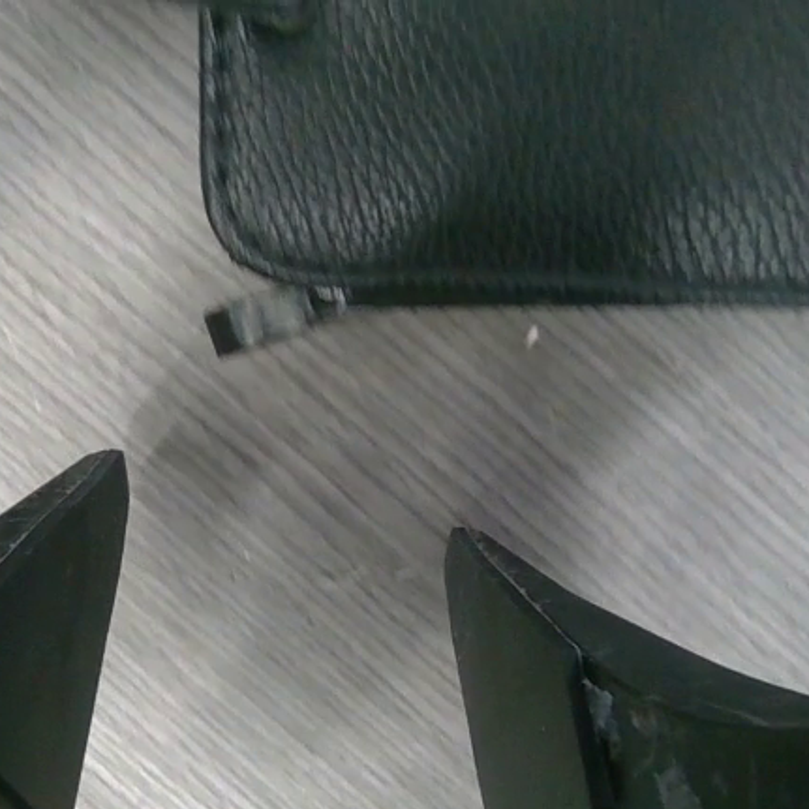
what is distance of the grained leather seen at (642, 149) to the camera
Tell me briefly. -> Maybe 12.0cm.
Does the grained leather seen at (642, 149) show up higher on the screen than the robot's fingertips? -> Yes.
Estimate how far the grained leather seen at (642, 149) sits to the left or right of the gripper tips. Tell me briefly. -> Just about 5.5cm right.
